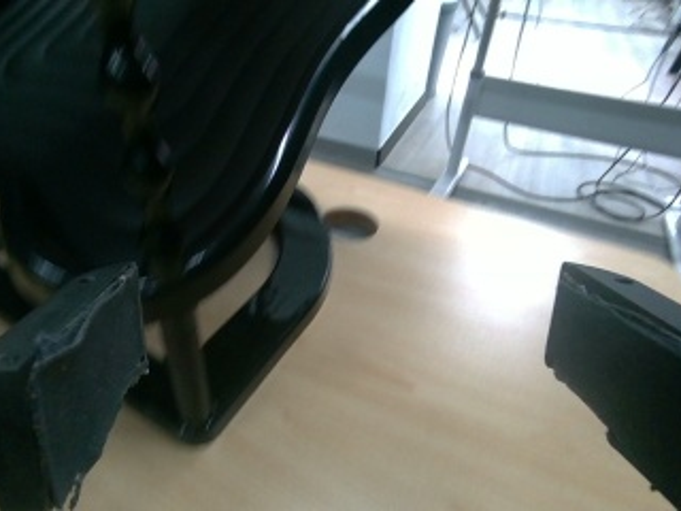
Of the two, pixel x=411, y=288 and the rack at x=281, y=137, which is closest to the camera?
rack at x=281, y=137
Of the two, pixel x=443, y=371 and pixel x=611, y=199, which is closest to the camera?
pixel x=443, y=371
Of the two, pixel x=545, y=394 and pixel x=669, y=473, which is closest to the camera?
pixel x=669, y=473
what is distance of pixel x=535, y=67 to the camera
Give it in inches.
98.2
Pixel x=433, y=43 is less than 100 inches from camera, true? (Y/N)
Y
